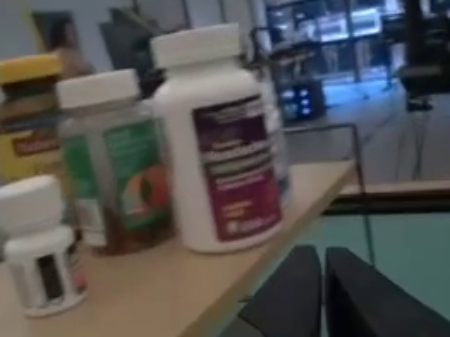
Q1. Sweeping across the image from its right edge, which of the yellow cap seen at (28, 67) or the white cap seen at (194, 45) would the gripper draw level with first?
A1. the white cap

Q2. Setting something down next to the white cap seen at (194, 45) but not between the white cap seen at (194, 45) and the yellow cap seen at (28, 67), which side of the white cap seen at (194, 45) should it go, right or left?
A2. right

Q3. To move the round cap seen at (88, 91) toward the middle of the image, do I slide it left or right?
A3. right

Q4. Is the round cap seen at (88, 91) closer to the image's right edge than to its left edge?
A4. no

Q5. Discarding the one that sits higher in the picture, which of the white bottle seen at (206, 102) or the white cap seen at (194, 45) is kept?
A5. the white bottle

